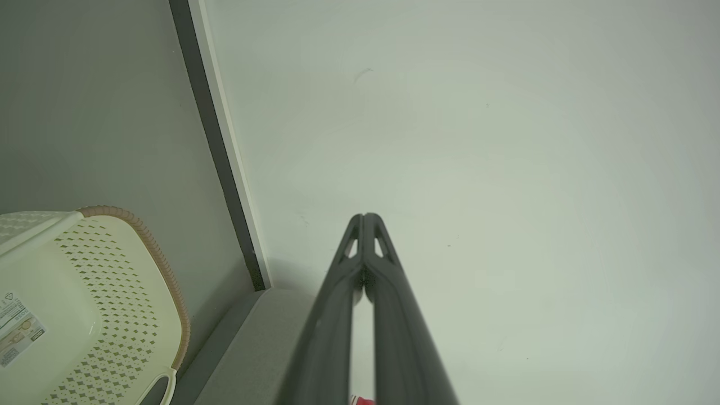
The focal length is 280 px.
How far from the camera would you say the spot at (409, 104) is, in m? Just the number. 0.518
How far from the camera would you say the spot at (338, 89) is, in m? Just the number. 0.525
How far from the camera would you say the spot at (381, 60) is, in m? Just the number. 0.483
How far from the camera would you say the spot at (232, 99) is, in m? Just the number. 0.569
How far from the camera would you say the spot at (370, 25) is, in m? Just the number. 0.451
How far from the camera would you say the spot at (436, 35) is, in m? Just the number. 0.448
